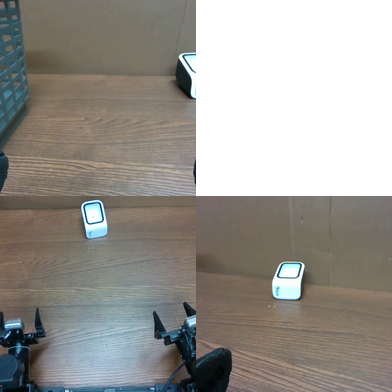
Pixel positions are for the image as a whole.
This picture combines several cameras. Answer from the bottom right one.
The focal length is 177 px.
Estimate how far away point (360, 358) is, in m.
0.336
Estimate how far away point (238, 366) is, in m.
0.321
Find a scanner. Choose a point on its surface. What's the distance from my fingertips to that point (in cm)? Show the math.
Where the fingertips would meet: pixel (315, 358), depth ≈ 9.5 cm
Scanner: pixel (288, 280), depth ≈ 53.5 cm
Ahead = object depth - fingertip depth = 53.5 - 9.5 = 44.0 cm
Right of the fingertips ≈ -8.2 cm
Down from the fingertips ≈ -7.3 cm
Distance = √(ahead² + right² + down²) = √(44.0² + (-8.2)² + (-7.3)²) = 45.3 cm
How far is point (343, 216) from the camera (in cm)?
54.7
